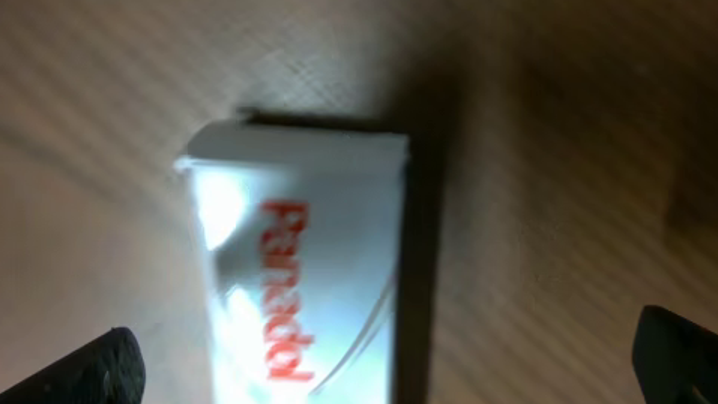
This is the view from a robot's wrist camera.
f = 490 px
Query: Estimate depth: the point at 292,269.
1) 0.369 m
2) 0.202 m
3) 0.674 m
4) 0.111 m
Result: 4) 0.111 m
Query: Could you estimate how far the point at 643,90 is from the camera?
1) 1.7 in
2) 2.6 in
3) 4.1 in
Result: 3) 4.1 in
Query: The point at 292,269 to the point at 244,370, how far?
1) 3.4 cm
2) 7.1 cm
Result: 1) 3.4 cm
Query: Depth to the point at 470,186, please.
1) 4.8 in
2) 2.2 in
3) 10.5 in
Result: 1) 4.8 in
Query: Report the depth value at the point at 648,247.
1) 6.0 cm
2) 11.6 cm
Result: 2) 11.6 cm
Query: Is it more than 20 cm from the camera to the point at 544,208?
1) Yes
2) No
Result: 2) No
